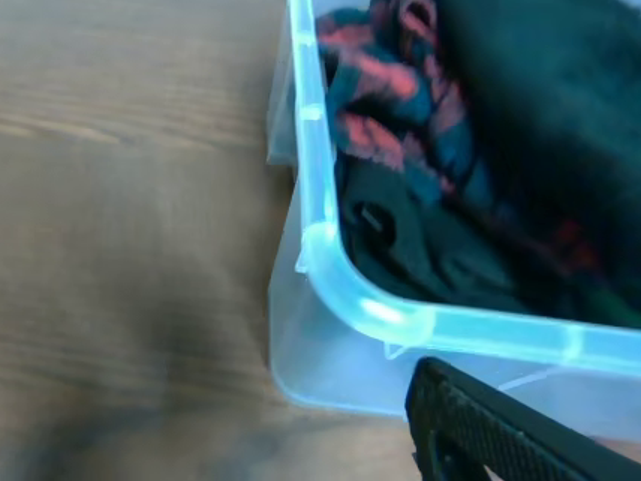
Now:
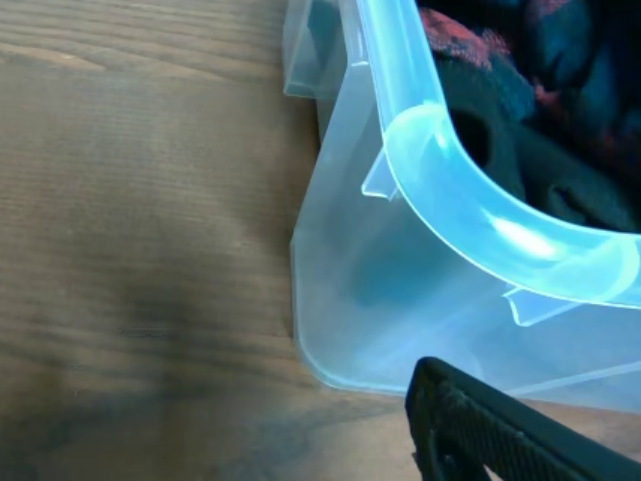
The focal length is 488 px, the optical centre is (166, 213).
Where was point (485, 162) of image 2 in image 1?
[392, 243]
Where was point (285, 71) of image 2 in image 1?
[268, 143]
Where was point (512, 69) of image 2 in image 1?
[423, 167]
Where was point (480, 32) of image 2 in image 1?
[402, 137]
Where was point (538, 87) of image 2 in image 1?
[443, 179]
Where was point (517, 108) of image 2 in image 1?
[426, 197]
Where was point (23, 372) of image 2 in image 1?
[57, 391]
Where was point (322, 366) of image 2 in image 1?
[289, 388]
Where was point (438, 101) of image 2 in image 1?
[333, 219]
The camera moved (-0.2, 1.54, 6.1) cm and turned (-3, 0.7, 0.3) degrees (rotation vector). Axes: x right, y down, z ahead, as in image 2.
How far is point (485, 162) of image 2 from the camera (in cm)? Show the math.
Same point in image 1: (392, 243)
Lens distortion: small
Corrected for the turn = (392, 243) rotated by (3, -0.7, -0.3) degrees = (384, 216)
Parallax in x = 384 - 485 = -101 px
Pixels from centre = 384 - 166 = 218 px
Depth = (focal length × move right - pixels from centre × move ahead) / parallax = (488 × (-0.2) - 218 × 6.1) / (-101) = (-97.6 - 1329.8) / (-101) = -1427.4 / (-101) = 14.1 cm
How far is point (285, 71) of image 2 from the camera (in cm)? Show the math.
Same point in image 1: (268, 143)
Lens distortion: small
Corrected for the turn = (268, 143) rotated by (3, -0.7, -0.3) degrees = (262, 116)
Parallax in y = 116 - 71 = 45 px
Pixels from centre = 116 - 213 = -97 px
Depth = (focal length × move down - pixels from centre × move ahead) / parallax = (488 × 1.54 - (-97) × 6.1) / 45 = (751.52 - (-591.7)) / 45 = 1343.22 / 45 = 29.8 cm
